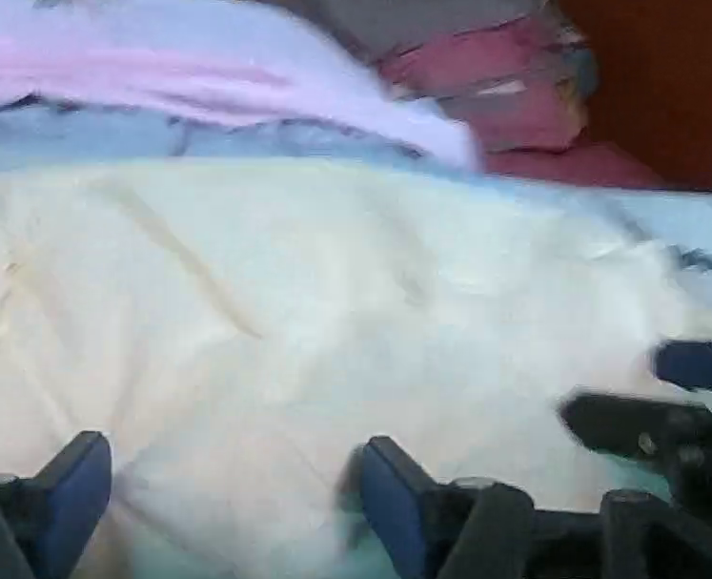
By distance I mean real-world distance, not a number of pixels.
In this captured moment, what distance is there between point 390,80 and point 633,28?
60.8 cm

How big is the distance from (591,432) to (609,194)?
0.38m

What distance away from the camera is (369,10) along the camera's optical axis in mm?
1303

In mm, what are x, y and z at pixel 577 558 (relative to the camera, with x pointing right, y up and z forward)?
(32, -37, 92)

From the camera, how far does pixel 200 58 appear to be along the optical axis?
1.654 ft

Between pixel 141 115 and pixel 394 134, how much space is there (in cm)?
22.3

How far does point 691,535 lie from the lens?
8.8 centimetres

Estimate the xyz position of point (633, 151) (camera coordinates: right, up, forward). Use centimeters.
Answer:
(59.7, 28.8, 142.0)

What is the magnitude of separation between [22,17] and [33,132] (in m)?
0.14

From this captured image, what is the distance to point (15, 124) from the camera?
1.273 feet

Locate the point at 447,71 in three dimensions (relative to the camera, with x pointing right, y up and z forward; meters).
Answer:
(0.169, 0.382, 1.214)

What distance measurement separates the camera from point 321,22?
135.6 centimetres

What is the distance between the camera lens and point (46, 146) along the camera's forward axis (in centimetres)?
38.2

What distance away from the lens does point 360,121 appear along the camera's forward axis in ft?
1.85

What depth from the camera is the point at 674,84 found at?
133.0 cm

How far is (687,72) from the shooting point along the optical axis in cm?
130.1
